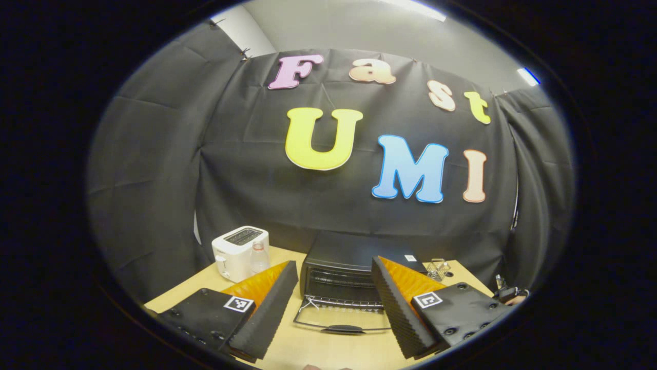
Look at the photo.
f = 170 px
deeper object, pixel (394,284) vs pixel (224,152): pixel (224,152)
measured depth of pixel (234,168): 71.3 cm
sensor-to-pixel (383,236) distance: 66.4 cm
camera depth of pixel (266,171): 70.9 cm
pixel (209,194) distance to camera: 70.9 cm
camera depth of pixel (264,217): 73.4 cm
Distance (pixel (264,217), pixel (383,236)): 55.5 cm
